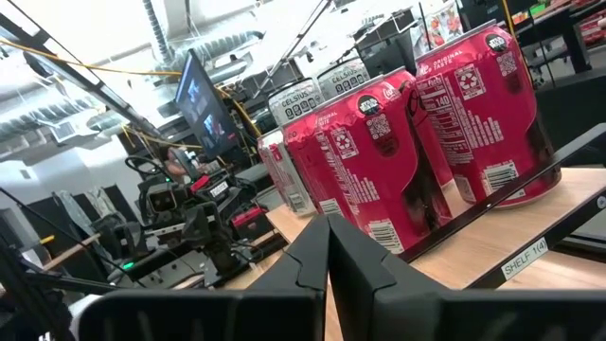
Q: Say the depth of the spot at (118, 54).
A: 3.92 m
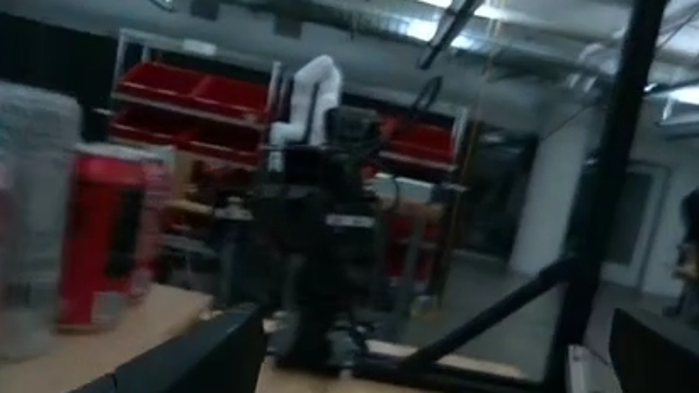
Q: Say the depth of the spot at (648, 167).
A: 5.13 m
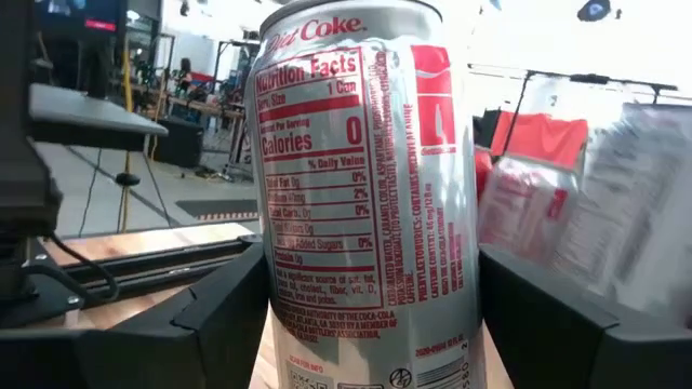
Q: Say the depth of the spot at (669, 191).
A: 0.14 m
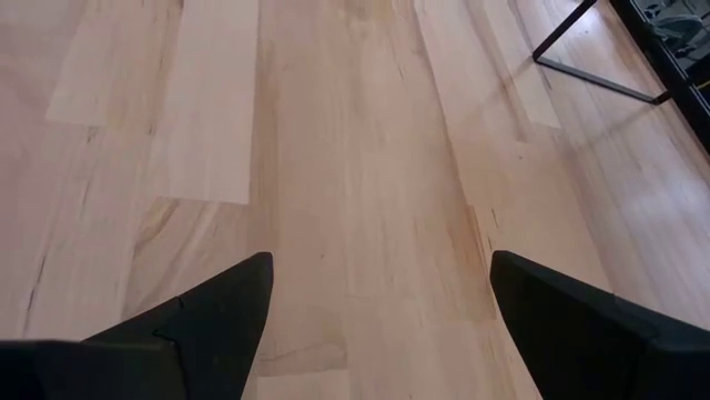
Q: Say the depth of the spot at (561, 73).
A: 0.38 m
